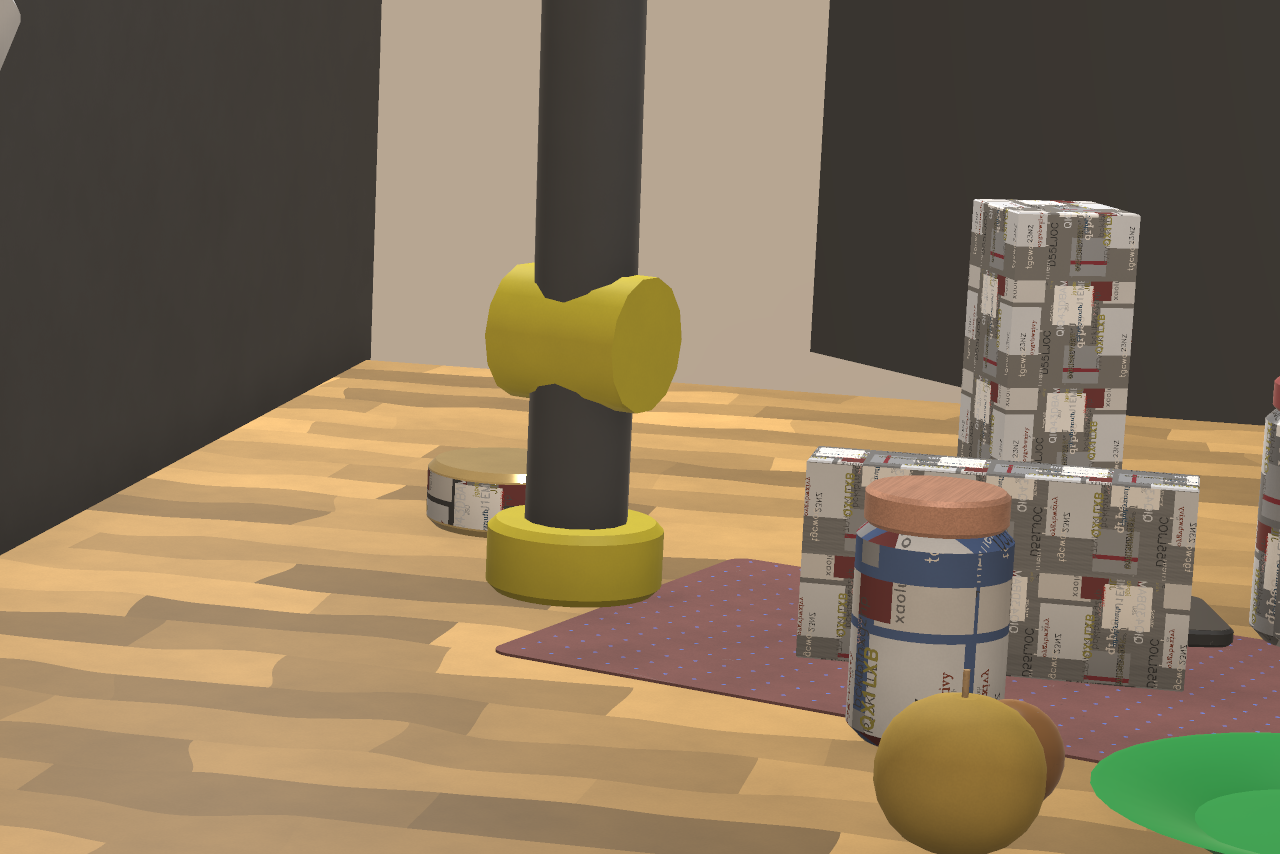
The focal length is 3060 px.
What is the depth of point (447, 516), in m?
1.620
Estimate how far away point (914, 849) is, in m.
1.116
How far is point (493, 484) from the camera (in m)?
1.605
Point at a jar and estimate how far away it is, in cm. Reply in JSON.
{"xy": [928, 596], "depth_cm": 121.9}
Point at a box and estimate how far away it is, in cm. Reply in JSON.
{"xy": [1048, 332], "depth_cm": 161.7}
